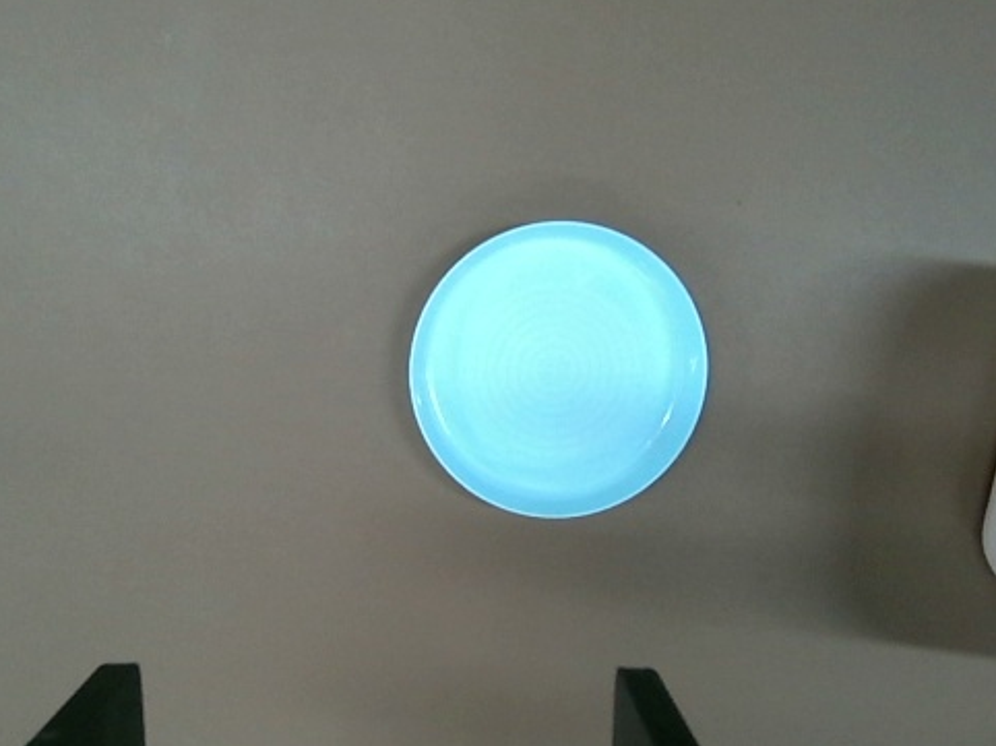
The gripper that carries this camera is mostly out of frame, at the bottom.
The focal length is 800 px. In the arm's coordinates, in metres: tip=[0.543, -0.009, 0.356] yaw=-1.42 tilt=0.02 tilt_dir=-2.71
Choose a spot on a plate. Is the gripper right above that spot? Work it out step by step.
Plate: pixel (556, 364)
Spot straight below the gripper: (409, 445)
Offset right in the picture: about 0.095 m
Offset up in the picture: about 0.051 m
Picture right, in the arm's axes = (cos(yaw), sin(yaw)) = (cos(-1.42), sin(-1.42)) = (0.150, -0.989)
Picture up, in the arm's axes = (-sin(yaw), cos(yaw)) = (0.989, 0.150)
Move = offset right * picture right + offset up * picture up = 0.095 * (0.150, -0.989) + 0.051 * (0.989, 0.150) = (0.065, -0.086) m
Goal = tip + move = (0.543, -0.009) + (0.065, -0.086) = (0.608, -0.095) m
Length of the move = sqrt(0.065^2 + (-0.086)^2) = 0.108 m
Lined up (within 0.02 m)? 0.108 >= 0.02, so no
